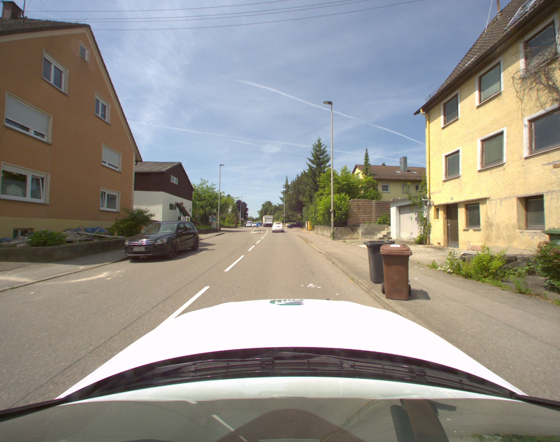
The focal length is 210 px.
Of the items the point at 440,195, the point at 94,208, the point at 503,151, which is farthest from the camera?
the point at 94,208

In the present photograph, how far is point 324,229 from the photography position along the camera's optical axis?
18.2 metres

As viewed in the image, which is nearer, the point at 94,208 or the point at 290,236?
the point at 94,208

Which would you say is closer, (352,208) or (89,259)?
(89,259)

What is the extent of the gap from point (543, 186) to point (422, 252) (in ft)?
12.1

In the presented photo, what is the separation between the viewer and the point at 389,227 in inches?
580

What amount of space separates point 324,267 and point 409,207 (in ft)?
29.0

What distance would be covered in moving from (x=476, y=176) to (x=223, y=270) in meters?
9.99

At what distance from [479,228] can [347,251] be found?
486 centimetres

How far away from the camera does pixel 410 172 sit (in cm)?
3240

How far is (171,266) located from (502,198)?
37.7ft

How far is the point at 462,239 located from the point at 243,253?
30.8 feet

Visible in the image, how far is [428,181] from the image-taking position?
10582mm

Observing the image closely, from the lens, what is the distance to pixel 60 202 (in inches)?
413

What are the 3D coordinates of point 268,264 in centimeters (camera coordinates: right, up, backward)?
(-56, -154, -735)

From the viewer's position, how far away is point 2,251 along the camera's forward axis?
6992 millimetres

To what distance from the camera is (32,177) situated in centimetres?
1121

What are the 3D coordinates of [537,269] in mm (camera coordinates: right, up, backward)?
(4916, -946, -4065)

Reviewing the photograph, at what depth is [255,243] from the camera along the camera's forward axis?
1459 centimetres

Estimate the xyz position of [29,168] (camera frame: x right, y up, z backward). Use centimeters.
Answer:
(-1096, 218, -904)

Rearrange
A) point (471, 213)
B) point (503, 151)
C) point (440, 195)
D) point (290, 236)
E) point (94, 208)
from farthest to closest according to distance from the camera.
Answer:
point (290, 236)
point (94, 208)
point (440, 195)
point (471, 213)
point (503, 151)

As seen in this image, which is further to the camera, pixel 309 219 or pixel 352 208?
pixel 309 219

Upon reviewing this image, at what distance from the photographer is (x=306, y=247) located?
11.7 metres
